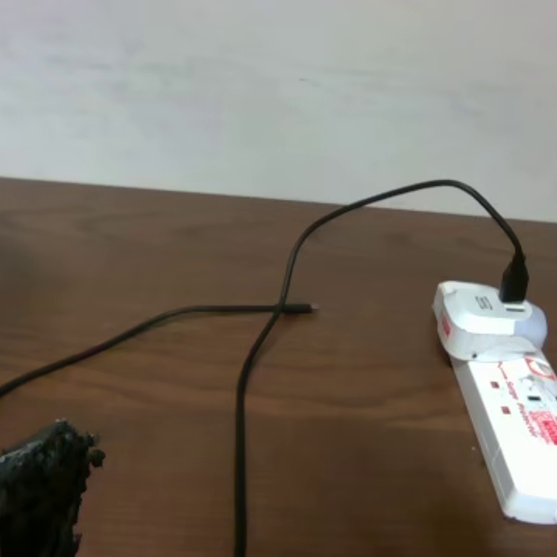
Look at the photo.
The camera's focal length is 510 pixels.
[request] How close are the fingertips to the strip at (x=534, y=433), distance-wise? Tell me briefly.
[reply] Approximately 229 mm.
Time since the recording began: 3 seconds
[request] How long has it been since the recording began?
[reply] It has been 3 seconds since the recording began.
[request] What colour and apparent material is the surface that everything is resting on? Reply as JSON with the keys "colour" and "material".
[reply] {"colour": "brown", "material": "wood or wood-effect"}
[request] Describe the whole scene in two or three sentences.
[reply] A white power strip with red markings lies at the right of a brown wood-look table, with a white adapter attached to its end. A black cable rises from the adapter and curves down towards the bottom of the view, while a cable with a free end comes in from the left and crosses it. A pale wall is behind the table, and a dark, rough-looking object pokes in at the lower left.
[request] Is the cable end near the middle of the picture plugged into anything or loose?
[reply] It is loose and not plugged into anything.
